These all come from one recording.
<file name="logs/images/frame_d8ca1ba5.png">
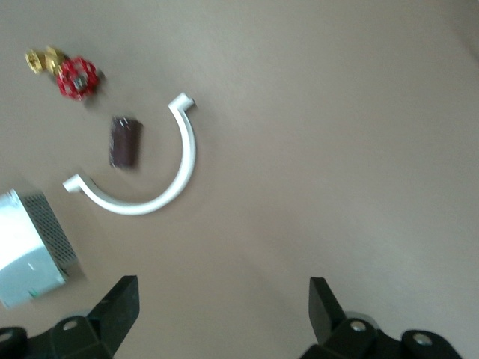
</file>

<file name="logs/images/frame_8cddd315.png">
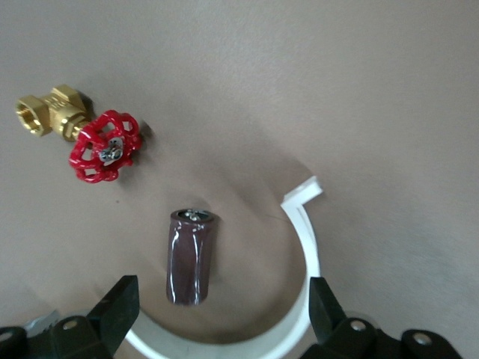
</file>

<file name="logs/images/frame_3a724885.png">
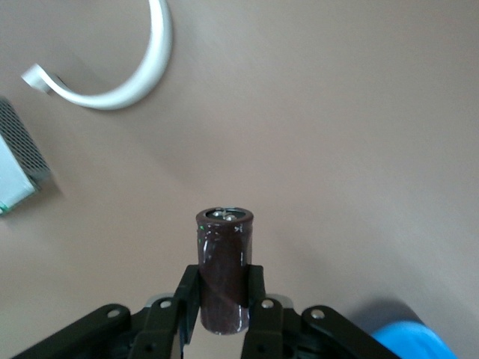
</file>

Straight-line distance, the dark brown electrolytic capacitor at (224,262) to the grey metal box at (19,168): 31 centimeters.
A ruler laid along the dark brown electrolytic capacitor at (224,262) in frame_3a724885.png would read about 6 centimeters.
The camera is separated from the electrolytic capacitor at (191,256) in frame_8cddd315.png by 19 centimeters.
